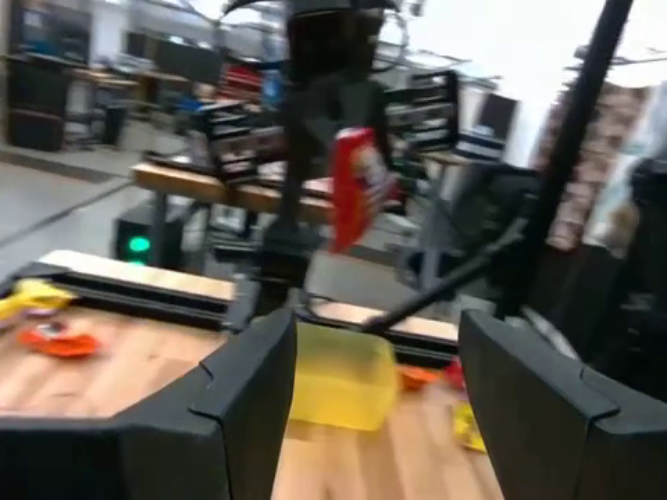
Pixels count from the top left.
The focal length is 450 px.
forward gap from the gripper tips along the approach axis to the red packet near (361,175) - 16 cm
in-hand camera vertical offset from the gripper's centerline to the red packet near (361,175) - Up by 1 cm
